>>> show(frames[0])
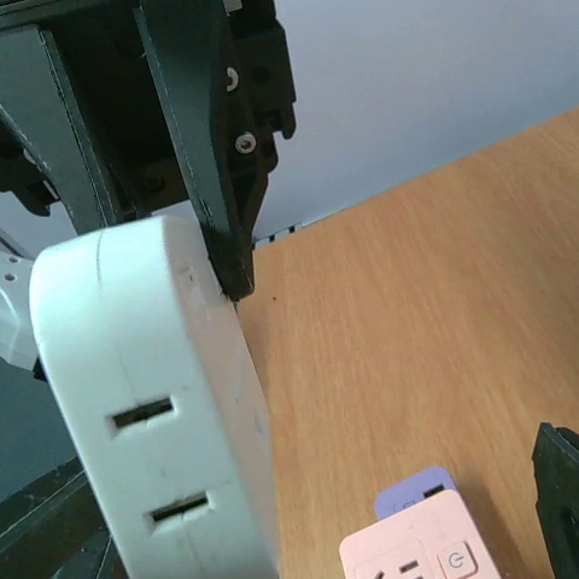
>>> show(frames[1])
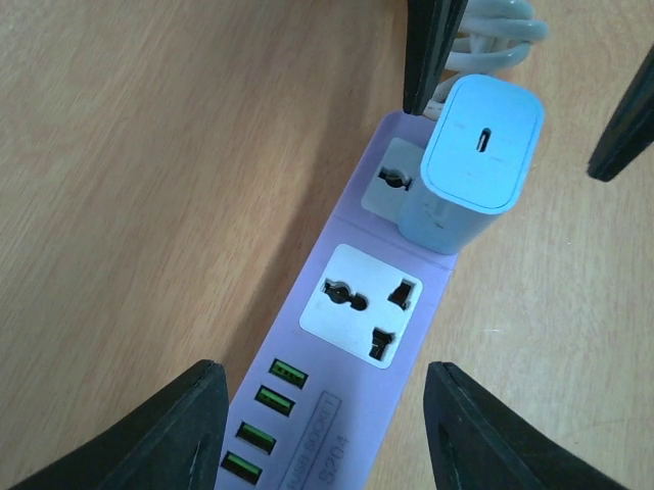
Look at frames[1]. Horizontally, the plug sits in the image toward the right.
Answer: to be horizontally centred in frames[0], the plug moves left.
